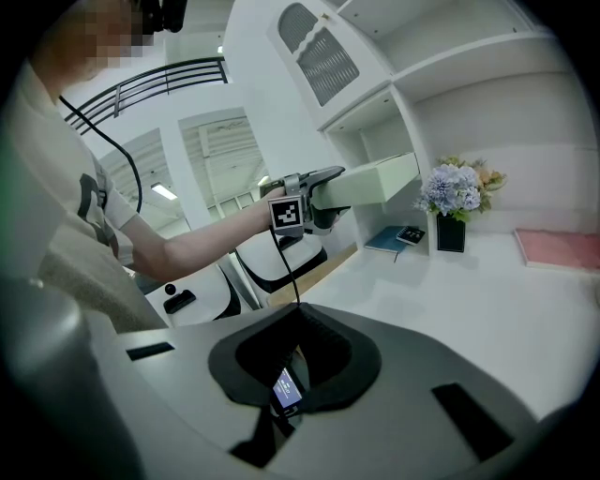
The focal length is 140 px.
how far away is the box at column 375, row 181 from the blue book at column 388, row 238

15.1 in

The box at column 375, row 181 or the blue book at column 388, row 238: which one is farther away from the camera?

the blue book

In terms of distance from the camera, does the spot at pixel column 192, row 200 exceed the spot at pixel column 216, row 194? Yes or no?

no

